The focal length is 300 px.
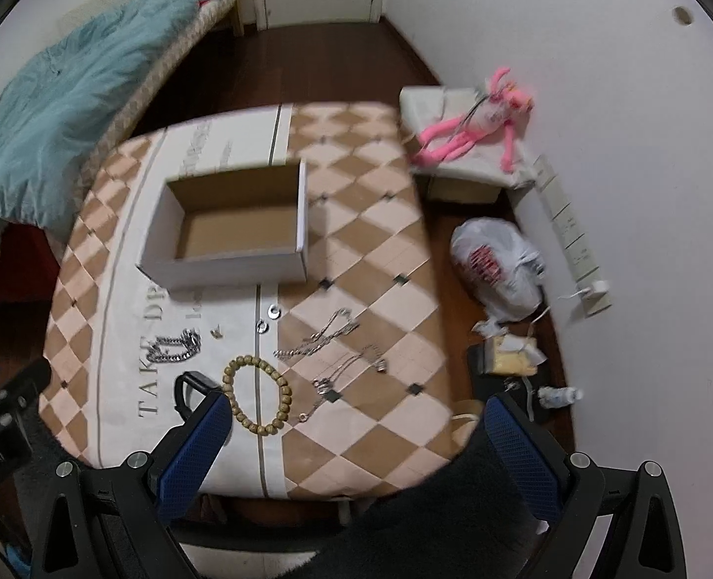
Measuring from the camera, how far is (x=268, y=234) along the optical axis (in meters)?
0.35

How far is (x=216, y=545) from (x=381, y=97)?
5.120 ft

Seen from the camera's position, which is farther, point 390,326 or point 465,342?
point 465,342

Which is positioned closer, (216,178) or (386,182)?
(216,178)

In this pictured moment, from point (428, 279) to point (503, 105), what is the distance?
68.7 cm

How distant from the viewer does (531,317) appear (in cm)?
79.0

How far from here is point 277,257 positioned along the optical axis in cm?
28.0

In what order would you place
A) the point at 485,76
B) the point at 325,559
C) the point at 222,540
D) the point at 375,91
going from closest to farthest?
the point at 325,559 < the point at 222,540 < the point at 485,76 < the point at 375,91

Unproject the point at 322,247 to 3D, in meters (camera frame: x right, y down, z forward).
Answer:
(-0.039, -0.050, 0.354)

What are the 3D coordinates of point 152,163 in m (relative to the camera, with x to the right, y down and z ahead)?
(-0.352, -0.224, 0.407)

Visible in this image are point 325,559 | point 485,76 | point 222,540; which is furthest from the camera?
point 485,76

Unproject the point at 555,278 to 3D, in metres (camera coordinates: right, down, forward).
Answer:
(0.543, -0.037, 0.704)

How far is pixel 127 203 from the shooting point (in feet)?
1.22

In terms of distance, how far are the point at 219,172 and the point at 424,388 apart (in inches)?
13.17

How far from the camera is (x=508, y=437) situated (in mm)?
85

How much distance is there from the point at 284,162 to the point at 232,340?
0.669 ft

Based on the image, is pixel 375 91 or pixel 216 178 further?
pixel 375 91

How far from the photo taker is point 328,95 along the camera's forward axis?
3.896 ft

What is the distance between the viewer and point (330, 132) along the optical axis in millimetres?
436

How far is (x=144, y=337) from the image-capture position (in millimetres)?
298

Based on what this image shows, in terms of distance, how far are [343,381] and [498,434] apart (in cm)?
21.7

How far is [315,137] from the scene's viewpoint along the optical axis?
0.43m

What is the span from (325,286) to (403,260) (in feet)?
0.31
